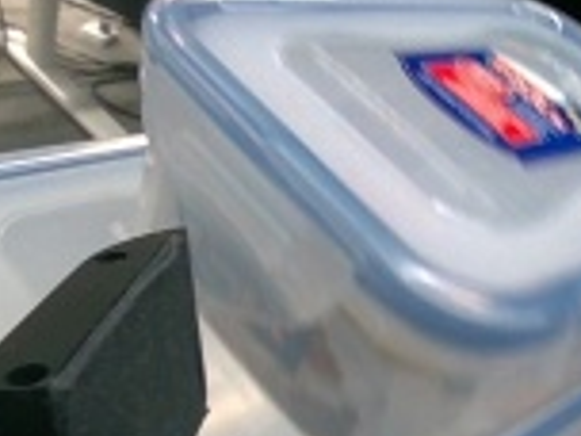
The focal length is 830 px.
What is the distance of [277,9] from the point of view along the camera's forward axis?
0.649 ft

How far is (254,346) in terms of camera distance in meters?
0.170

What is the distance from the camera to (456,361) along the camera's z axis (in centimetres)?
13.4

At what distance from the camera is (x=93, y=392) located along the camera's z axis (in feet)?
0.271

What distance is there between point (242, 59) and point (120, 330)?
96mm

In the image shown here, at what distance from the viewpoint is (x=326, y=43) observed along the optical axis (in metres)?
0.193

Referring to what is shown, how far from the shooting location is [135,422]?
92mm

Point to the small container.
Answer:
[441, 216]

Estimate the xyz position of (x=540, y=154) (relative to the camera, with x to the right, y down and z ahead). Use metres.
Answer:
(0.056, -0.014, 0.180)

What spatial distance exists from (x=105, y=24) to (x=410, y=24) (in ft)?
6.403

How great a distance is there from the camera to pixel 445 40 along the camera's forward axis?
214 mm

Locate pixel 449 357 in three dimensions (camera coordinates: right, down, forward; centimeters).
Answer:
(2.6, 2.3, 13.4)

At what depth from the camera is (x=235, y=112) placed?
0.157m
